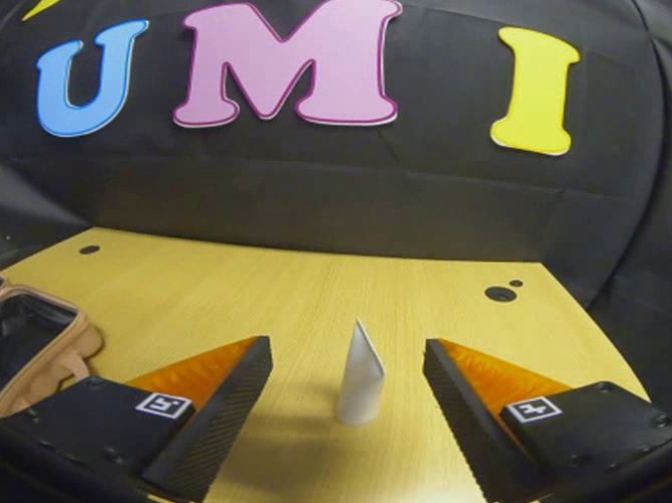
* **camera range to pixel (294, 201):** 56.2 cm.
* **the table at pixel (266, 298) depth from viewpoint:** 45.6 cm.
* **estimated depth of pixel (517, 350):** 34.2 cm.
